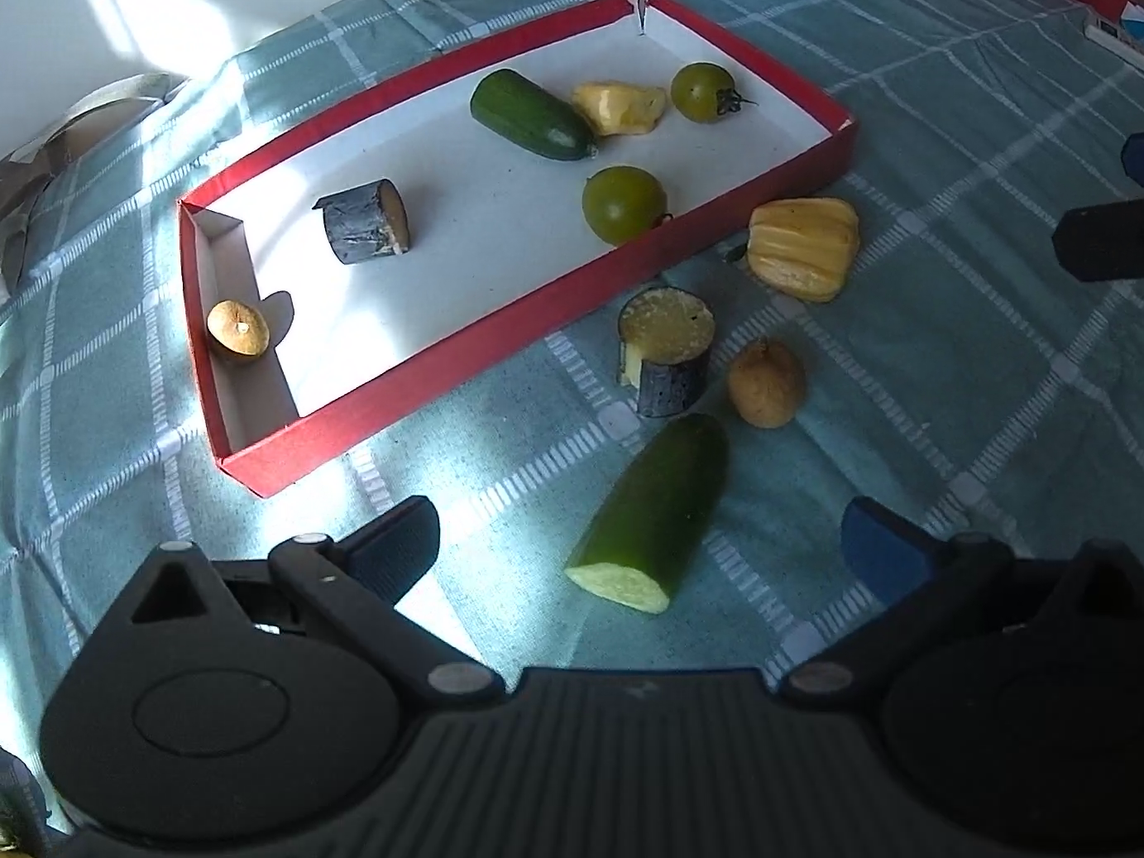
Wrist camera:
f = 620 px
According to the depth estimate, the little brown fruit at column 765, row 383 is 210 millimeters from the camera.
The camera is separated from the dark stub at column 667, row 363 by 203 millimeters.
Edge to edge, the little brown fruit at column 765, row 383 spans 30 millimeters.
